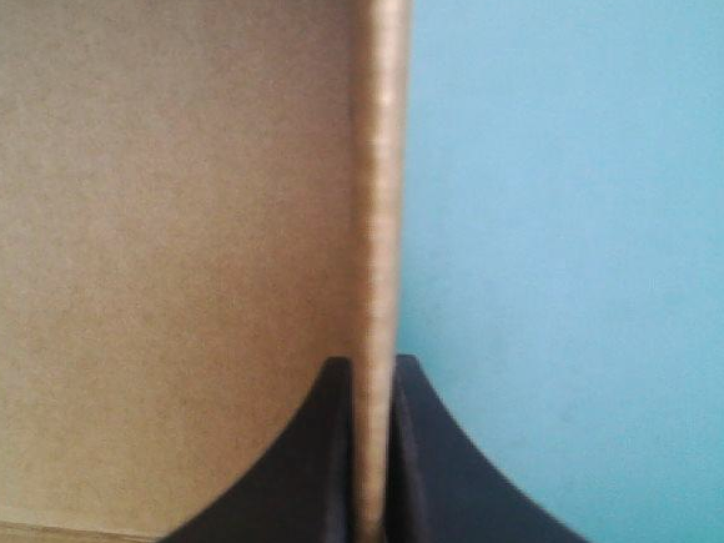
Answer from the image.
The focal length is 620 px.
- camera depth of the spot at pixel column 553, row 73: 28.3 cm
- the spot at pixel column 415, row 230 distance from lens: 28.2 cm
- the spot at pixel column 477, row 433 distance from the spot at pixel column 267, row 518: 22.2 cm
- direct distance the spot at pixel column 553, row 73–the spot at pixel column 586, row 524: 20.2 cm
